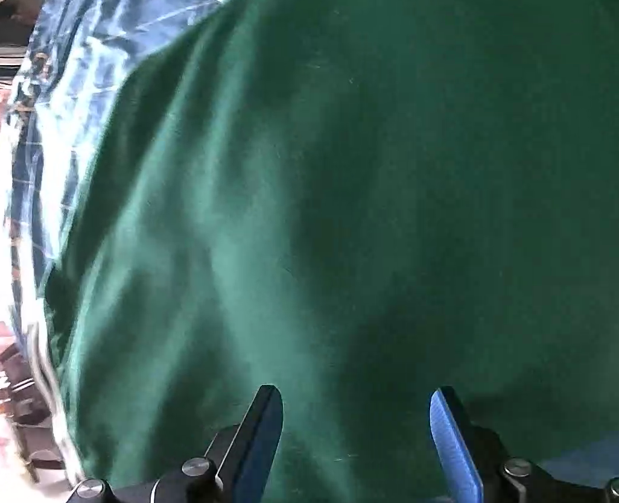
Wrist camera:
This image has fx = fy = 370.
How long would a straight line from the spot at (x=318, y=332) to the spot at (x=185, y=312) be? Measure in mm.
The segment joining the spot at (x=318, y=332) and the spot at (x=185, y=312) has a length of 74 mm.
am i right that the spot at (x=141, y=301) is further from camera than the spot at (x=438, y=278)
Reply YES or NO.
YES
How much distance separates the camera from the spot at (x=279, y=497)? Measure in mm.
The range from the camera to the spot at (x=279, y=497) is 145 mm.
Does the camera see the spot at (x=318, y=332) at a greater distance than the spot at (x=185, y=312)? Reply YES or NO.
NO
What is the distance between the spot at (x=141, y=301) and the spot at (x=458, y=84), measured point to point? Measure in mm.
Measured in 3D, the distance from the spot at (x=141, y=301) to the spot at (x=458, y=84) is 188 mm.
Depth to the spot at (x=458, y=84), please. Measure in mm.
The estimated depth of the spot at (x=458, y=84) from the camera is 123 mm.
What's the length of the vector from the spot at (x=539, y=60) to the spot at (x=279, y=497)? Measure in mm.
Going straight from the spot at (x=539, y=60) to the spot at (x=279, y=497) covers 220 mm.
